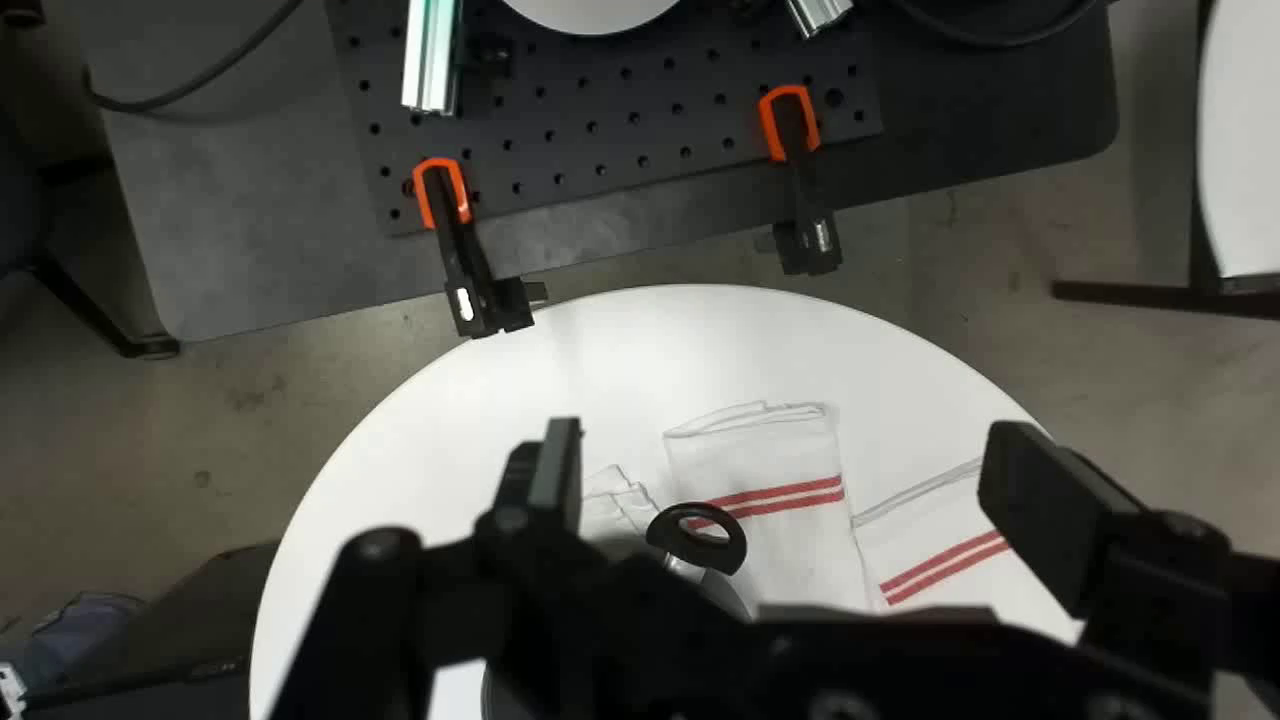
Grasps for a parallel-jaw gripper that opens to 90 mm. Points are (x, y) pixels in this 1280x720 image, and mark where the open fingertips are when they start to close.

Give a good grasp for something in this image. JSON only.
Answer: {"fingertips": [[432, 252], [482, 245]]}

